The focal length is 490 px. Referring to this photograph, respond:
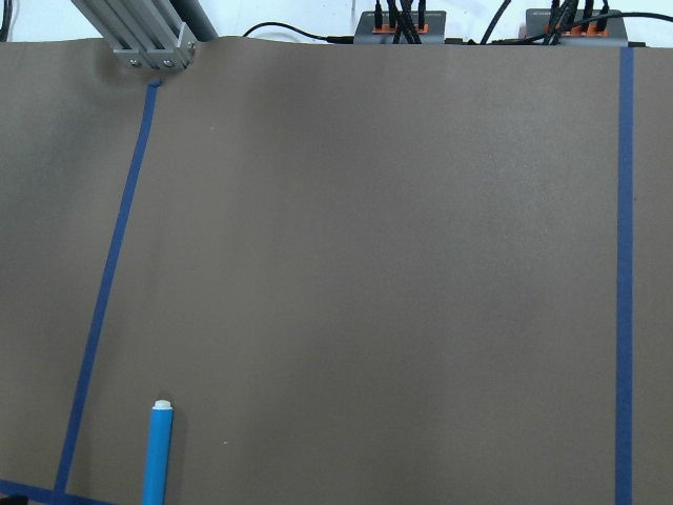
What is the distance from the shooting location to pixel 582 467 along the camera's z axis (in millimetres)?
316

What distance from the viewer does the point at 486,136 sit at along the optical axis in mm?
385

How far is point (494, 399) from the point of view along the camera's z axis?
335mm

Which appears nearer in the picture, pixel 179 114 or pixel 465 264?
pixel 465 264

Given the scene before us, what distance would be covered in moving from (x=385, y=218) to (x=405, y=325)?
0.279ft

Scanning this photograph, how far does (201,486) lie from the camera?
0.352 meters

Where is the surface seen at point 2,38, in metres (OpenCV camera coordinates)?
(-0.442, -0.281, 0.638)

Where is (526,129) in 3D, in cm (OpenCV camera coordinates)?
(14.9, -9.5, 38.1)

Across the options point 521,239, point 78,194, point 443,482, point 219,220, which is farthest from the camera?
point 78,194

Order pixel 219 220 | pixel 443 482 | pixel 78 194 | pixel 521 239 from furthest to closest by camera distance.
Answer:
pixel 78 194 → pixel 219 220 → pixel 521 239 → pixel 443 482

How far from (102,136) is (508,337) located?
1.281 feet

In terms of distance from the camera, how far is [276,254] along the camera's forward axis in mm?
389

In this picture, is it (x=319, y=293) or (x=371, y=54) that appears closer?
(x=319, y=293)

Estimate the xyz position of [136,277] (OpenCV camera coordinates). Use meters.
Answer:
(-0.167, 0.022, 0.404)

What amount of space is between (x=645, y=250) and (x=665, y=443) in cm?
12.9

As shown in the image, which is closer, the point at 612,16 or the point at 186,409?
the point at 186,409

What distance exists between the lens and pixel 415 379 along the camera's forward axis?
34.7cm

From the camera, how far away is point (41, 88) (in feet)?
1.553

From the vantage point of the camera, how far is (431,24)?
20.03 inches

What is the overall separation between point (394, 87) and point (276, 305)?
20.7 centimetres

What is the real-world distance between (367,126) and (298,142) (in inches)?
2.36

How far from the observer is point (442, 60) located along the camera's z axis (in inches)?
16.10

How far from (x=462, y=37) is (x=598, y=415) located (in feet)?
1.315
